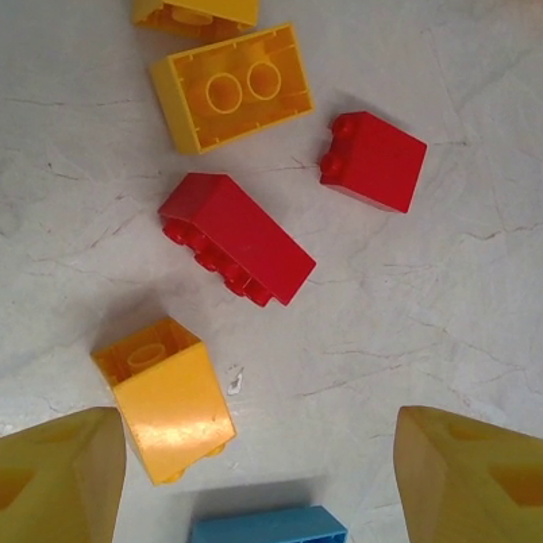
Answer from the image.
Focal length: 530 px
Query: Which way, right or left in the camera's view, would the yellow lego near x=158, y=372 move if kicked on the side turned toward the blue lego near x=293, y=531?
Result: Left
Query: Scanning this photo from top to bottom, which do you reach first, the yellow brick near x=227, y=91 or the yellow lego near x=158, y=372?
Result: The yellow brick
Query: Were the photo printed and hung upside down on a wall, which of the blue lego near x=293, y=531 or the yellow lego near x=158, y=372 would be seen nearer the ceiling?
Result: The blue lego
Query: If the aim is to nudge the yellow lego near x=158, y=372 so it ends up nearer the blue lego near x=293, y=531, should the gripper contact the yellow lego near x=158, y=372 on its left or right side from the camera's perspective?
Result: Left
